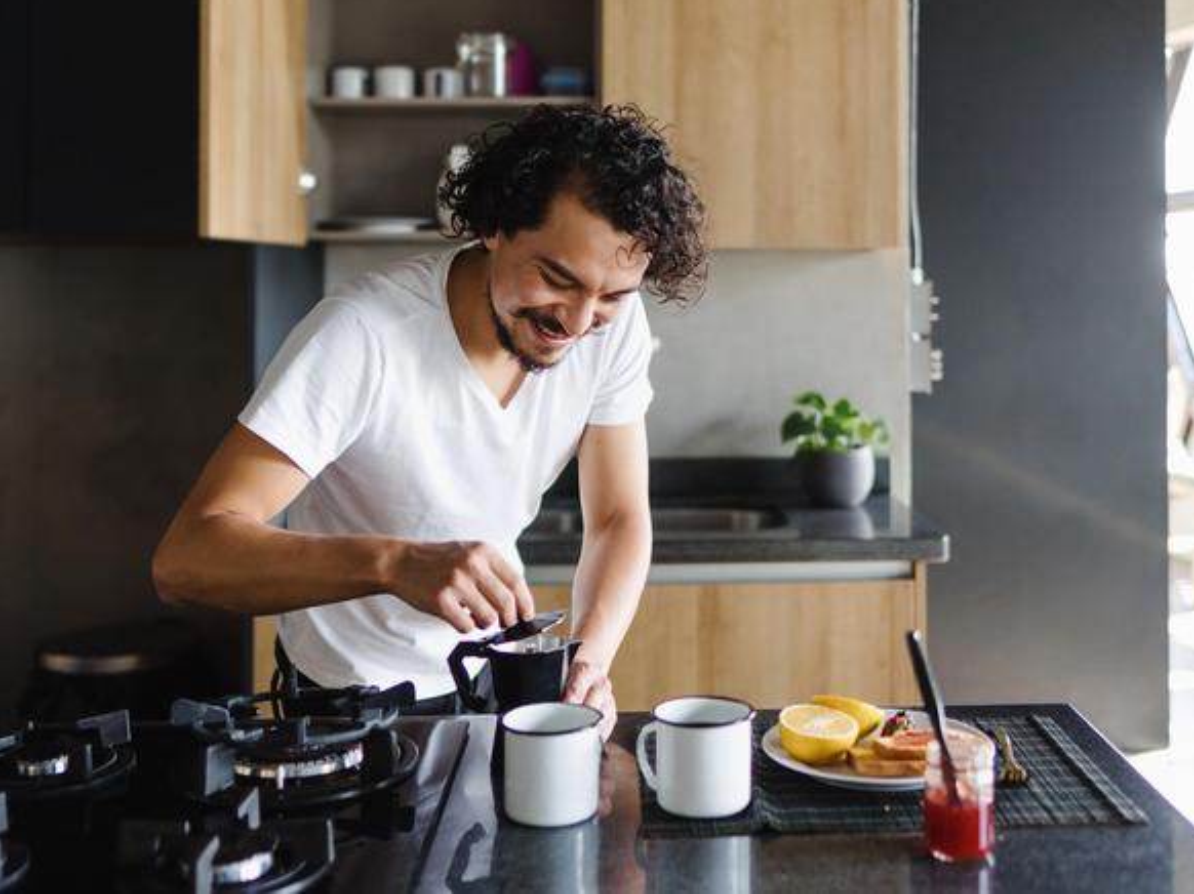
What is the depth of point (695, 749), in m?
1.274
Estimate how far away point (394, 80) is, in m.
3.301
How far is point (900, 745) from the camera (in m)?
1.371
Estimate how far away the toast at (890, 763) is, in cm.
135.1
